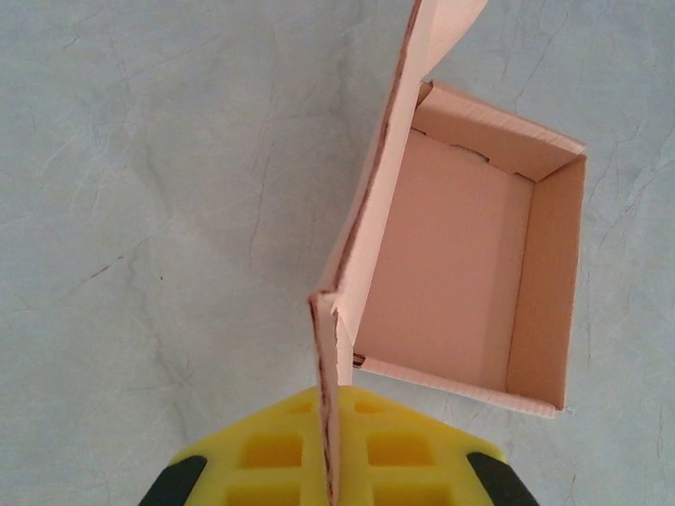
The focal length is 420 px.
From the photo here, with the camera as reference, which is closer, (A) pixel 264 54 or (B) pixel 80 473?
(B) pixel 80 473

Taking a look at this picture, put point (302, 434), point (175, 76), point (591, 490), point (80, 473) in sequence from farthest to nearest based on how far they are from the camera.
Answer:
point (591, 490)
point (175, 76)
point (80, 473)
point (302, 434)

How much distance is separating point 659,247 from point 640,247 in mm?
17

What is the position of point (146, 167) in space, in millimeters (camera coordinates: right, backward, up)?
(-97, -216, 46)

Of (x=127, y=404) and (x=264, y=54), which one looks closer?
(x=127, y=404)

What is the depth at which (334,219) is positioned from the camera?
9.31 inches

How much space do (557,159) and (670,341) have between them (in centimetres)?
15.7

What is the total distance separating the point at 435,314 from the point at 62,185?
0.208 m

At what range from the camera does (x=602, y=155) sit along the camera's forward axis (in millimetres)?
290

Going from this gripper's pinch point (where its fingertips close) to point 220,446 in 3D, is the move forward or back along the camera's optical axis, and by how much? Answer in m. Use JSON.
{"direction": "back", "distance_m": 0.027}

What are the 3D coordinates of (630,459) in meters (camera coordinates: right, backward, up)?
(0.190, -0.260, -0.130)

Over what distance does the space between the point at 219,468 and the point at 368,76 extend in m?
0.244

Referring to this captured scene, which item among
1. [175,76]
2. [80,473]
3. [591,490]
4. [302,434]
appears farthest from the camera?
[591,490]

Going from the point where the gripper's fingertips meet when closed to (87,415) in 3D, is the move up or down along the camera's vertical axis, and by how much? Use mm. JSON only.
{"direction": "down", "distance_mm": 41}

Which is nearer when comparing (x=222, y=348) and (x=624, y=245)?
(x=222, y=348)

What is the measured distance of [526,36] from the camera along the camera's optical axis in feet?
0.947

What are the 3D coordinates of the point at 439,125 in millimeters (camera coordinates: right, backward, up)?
(63, -243, 76)

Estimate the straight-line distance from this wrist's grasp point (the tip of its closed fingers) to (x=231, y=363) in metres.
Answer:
0.133

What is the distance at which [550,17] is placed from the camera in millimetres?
296

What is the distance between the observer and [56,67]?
0.212 m

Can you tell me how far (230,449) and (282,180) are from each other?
0.600 ft

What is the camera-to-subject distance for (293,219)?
231 mm

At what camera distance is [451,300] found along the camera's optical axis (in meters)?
0.241

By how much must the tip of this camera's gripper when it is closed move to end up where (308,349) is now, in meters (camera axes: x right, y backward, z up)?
(-0.013, -0.130, -0.016)

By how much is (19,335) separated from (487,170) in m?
0.271

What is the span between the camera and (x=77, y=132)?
0.690 feet

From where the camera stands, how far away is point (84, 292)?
0.201m
